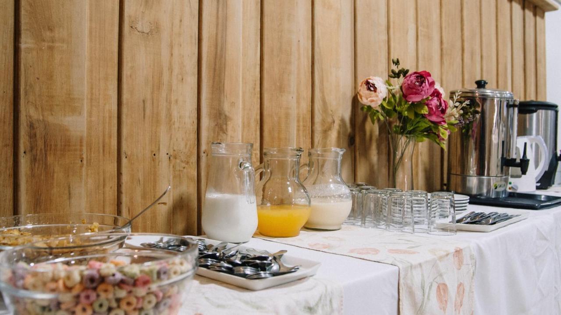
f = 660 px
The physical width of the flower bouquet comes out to 0.30 meters.
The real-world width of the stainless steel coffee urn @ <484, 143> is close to 0.27 meters.
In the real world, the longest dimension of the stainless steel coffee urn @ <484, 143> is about 0.41 meters.
